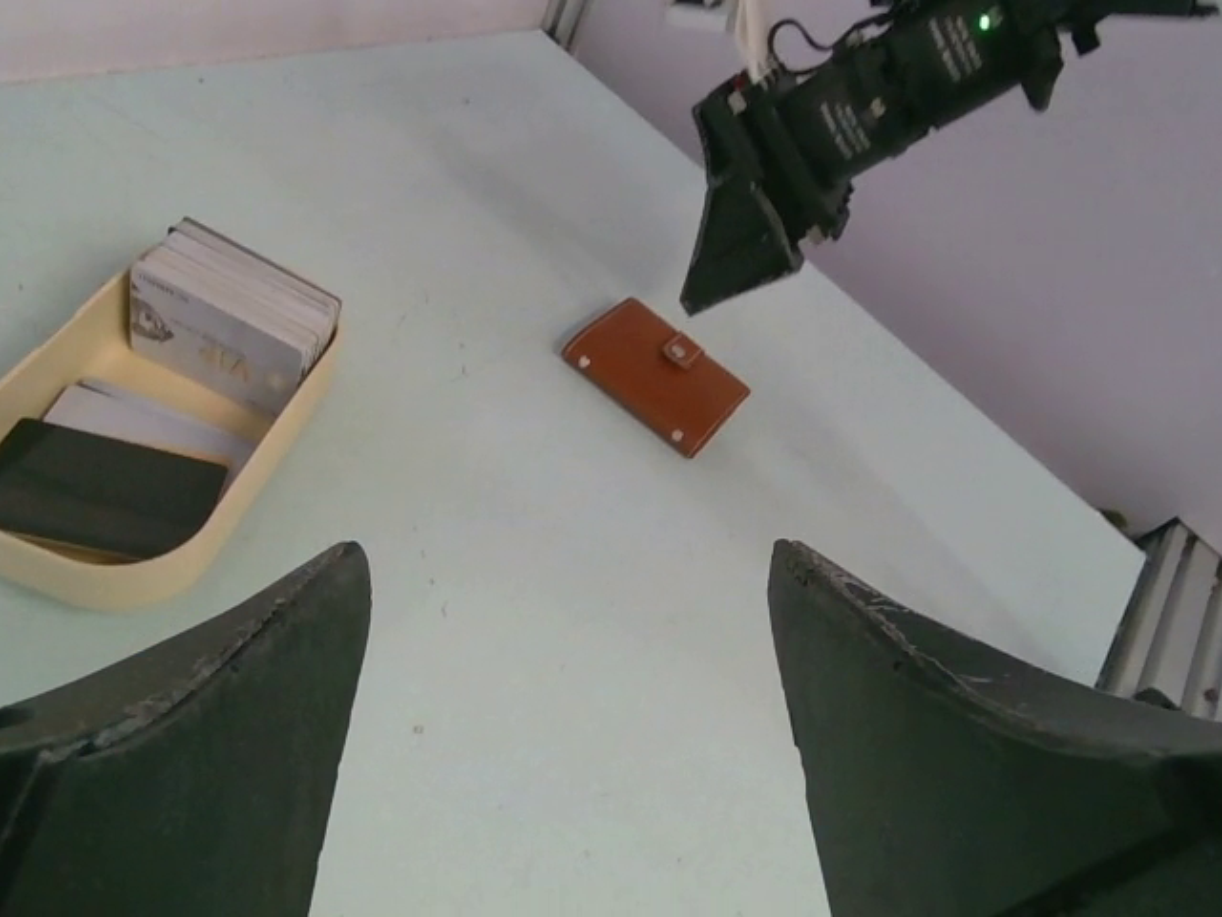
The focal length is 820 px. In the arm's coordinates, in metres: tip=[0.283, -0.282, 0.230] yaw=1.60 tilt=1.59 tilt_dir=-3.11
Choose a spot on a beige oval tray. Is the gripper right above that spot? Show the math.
Beige oval tray: pixel (86, 348)
Where the gripper would land: (368, 871)
Error right in the picture ≈ -0.165 m
Error up in the picture ≈ 0.199 m
Picture right, in the arm's axes = (cos(yaw), sin(yaw)) = (cos(1.60), sin(1.60)) = (-0.029, 1.000)
Picture up, in the arm's axes = (-sin(yaw), cos(yaw)) = (-1.000, -0.029)
Move = error right * picture right + error up * picture up = -0.165 * (-0.029, 1.000) + 0.199 * (-1.000, -0.029) = (-0.194, -0.171) m
New position = tip + move = (0.283, -0.282) + (-0.194, -0.171) = (0.089, -0.453) m
Distance to move = sqrt((-0.194)^2 + (-0.171)^2) = 0.259 m
Lined up (within 0.02 m)? 0.259 >= 0.02, so no
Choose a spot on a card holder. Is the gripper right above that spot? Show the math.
Card holder: pixel (653, 371)
Where the gripper would land: (368, 871)
Error right in the picture ≈ 0.127 m
Error up in the picture ≈ 0.295 m
Picture right, in the arm's axes = (cos(yaw), sin(yaw)) = (cos(1.60), sin(1.60)) = (-0.029, 1.000)
Picture up, in the arm's axes = (-sin(yaw), cos(yaw)) = (-1.000, -0.029)
Move = error right * picture right + error up * picture up = 0.127 * (-0.029, 1.000) + 0.295 * (-1.000, -0.029) = (-0.299, 0.118) m
New position = tip + move = (0.283, -0.282) + (-0.299, 0.118) = (-0.016, -0.164) m
Distance to move = sqrt((-0.299)^2 + 0.118^2) = 0.321 m
Lined up (within 0.02 m)? 0.321 >= 0.02, so no
